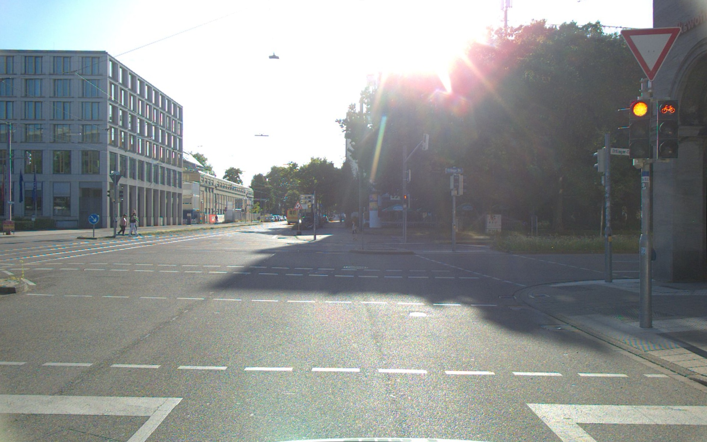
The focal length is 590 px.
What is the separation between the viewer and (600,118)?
4362 centimetres

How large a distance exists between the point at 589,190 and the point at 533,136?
528cm

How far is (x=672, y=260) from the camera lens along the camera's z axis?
13.8m

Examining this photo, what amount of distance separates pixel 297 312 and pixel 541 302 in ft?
16.2

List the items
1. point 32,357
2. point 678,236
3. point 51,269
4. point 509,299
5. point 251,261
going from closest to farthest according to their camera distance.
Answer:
point 32,357 → point 509,299 → point 678,236 → point 51,269 → point 251,261

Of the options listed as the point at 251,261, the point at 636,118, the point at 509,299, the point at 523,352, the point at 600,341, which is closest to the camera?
the point at 523,352

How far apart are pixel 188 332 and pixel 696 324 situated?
7209 millimetres

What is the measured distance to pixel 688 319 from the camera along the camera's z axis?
9024 millimetres

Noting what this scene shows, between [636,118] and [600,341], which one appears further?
[636,118]

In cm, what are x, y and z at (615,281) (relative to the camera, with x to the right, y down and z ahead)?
(625, 148, 1449)

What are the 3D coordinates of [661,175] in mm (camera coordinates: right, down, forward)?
(7259, -948, 14272)

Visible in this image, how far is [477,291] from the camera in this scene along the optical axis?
13.4 metres

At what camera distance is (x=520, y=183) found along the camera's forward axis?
42.9 metres

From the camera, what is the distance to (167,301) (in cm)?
1085

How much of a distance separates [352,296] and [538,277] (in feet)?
21.8

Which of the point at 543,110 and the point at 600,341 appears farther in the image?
the point at 543,110

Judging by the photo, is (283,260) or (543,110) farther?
(543,110)

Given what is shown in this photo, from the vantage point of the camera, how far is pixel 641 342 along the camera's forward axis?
7.82 m

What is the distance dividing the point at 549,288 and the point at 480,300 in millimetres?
2506

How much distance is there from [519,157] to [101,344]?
127 ft

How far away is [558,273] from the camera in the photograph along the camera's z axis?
56.7ft

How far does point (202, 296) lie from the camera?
38.0 feet

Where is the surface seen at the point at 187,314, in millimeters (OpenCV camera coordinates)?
(-2742, 1468, 9484)
